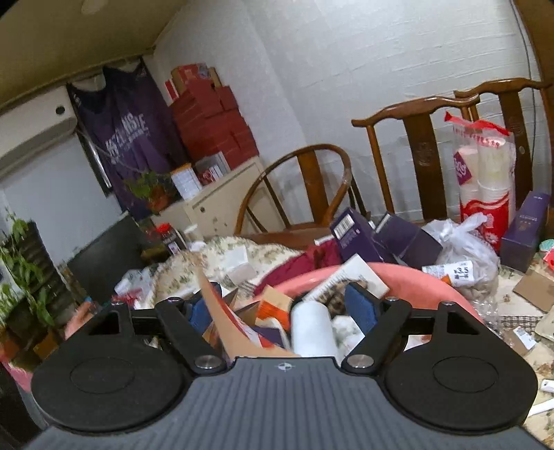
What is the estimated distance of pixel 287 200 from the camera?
1697 millimetres

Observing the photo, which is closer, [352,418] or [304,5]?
[352,418]

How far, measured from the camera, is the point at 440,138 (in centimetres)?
101.7

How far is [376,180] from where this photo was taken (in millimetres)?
1347

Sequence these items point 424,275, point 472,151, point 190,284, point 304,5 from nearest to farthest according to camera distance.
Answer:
point 424,275
point 472,151
point 190,284
point 304,5

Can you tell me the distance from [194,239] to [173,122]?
111.5cm

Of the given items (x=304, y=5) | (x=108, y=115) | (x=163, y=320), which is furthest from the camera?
(x=108, y=115)

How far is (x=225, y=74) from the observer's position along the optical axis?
1.443m

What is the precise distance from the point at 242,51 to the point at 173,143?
0.744 m

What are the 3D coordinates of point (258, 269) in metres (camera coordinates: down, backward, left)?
(0.115, -0.666, 0.071)

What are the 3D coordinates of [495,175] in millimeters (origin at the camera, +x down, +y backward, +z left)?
(-78, -303, -328)

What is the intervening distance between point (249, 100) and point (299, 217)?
824 millimetres

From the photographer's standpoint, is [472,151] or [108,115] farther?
[108,115]

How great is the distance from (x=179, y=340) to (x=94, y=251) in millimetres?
1405

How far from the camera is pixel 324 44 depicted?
1.063 meters

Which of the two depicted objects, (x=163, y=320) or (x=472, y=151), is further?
(x=472, y=151)

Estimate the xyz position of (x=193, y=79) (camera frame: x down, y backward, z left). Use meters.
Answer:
(-0.842, -1.259, 0.536)

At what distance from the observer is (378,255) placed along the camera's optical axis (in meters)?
0.361

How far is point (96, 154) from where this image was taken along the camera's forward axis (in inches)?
53.45

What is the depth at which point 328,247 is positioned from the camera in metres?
0.517

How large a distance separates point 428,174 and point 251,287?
0.727m

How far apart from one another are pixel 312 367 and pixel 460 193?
50.6 centimetres

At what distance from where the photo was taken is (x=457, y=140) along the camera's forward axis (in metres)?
0.375
